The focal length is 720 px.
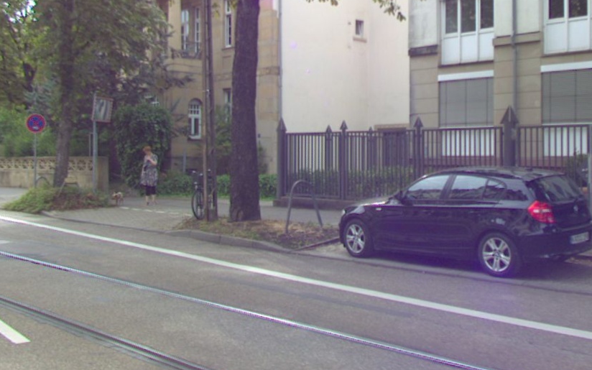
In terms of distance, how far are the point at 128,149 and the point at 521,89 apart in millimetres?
13328

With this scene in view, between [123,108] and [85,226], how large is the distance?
10.6 meters

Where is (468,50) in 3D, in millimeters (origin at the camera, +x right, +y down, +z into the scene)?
(5565, -4200, 22543)

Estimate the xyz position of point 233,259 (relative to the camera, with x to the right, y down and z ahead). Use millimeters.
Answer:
(-1010, 1171, 11989)

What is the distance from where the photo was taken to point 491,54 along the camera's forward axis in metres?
22.0

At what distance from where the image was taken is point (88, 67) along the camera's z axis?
27011 mm

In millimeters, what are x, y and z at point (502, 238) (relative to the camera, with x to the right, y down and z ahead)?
(2724, 689, 9305)

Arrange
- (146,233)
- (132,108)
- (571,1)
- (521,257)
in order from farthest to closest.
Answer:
(132,108), (571,1), (146,233), (521,257)

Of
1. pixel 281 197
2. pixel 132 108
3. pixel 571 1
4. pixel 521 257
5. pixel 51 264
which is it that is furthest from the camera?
pixel 132 108

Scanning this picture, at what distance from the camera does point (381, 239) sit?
36.3 feet

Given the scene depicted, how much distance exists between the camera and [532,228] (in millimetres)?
9053

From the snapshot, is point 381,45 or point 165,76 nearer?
point 165,76

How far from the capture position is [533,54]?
2064 cm

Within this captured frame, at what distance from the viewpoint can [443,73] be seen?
23.1 m

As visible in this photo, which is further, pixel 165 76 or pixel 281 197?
pixel 165 76

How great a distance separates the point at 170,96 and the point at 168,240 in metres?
17.5

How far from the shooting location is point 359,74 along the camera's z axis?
33269mm

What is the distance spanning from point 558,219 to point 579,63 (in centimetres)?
1207

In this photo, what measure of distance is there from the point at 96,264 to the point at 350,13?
24.1 metres

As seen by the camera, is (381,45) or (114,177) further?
(381,45)

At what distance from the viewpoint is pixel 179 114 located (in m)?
32.1

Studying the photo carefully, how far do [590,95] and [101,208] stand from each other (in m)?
14.5

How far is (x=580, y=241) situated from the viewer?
9.23m
